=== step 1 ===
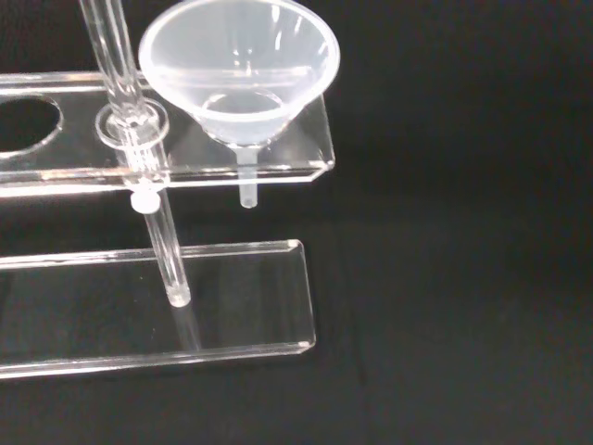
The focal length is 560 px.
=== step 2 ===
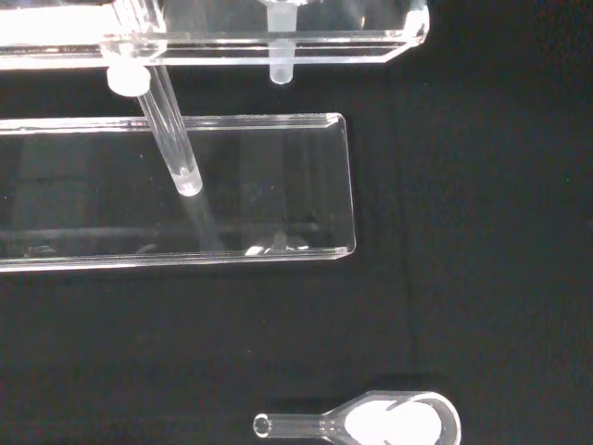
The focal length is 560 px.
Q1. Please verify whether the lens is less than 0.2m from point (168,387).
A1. No

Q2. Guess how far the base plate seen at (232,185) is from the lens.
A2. 0.351m

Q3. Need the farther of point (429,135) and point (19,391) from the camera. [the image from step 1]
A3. Point (429,135)

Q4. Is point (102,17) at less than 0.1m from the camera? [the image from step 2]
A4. No

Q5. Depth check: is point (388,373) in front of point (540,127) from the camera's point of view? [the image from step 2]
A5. Yes

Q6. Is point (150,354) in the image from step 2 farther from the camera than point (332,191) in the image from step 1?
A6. No

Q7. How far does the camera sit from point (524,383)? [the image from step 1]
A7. 0.407m

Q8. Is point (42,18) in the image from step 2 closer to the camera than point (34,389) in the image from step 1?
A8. Yes

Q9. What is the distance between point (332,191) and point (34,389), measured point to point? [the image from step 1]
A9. 0.281m

